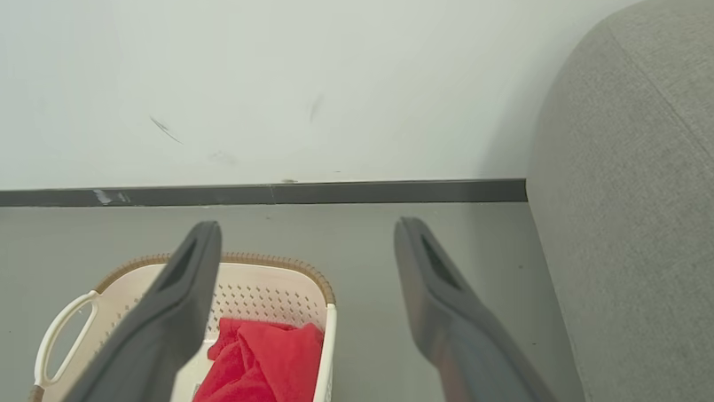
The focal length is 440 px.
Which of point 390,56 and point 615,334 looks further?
point 390,56

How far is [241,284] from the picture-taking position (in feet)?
1.645

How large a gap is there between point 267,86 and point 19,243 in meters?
0.597

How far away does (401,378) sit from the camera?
0.529 m

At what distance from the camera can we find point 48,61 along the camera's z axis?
597mm

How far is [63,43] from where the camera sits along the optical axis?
1.882 ft

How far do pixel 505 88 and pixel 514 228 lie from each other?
0.701 ft

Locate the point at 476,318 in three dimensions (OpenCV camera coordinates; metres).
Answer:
(0.020, 0.020, 0.079)

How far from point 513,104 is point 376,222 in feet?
0.847

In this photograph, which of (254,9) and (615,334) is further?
(254,9)

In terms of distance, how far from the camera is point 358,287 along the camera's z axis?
0.629 meters

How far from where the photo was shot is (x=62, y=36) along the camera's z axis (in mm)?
568

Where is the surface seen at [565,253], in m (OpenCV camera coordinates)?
(0.187, 0.048, 0.430)

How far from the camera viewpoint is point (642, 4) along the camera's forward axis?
43.4 centimetres

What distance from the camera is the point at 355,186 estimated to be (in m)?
0.726

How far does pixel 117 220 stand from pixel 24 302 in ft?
0.696

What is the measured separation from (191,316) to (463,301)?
2.03 inches

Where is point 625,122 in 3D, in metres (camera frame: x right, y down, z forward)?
(0.195, -0.058, 0.354)

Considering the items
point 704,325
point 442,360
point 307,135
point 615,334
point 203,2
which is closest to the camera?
point 442,360

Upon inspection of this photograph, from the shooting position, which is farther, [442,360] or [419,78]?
[419,78]

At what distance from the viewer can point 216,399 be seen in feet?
1.366

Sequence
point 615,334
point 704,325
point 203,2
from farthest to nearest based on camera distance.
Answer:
1. point 203,2
2. point 615,334
3. point 704,325

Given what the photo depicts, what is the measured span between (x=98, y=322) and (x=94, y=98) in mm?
374
